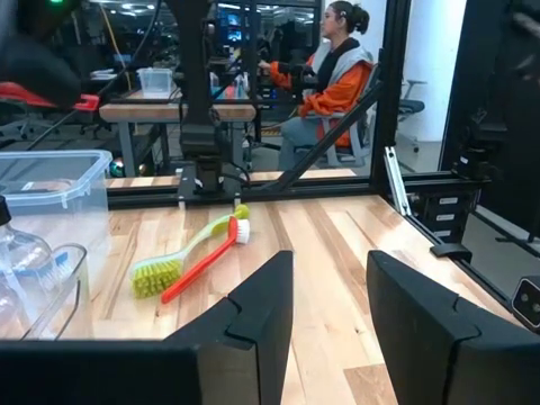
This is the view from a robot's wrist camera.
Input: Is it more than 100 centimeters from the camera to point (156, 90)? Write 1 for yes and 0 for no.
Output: 1
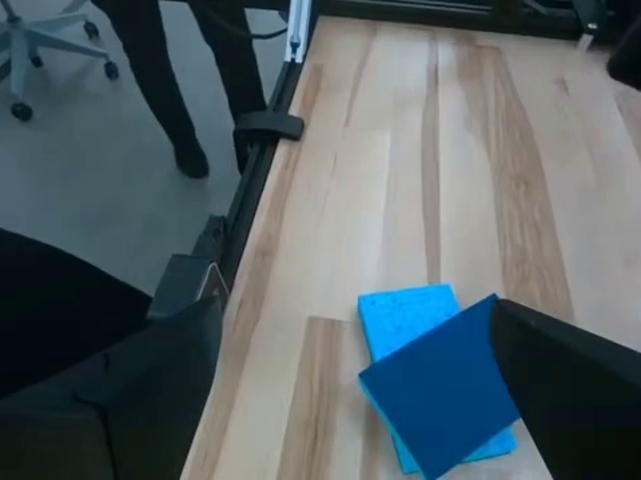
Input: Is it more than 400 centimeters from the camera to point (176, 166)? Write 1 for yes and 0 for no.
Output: 0
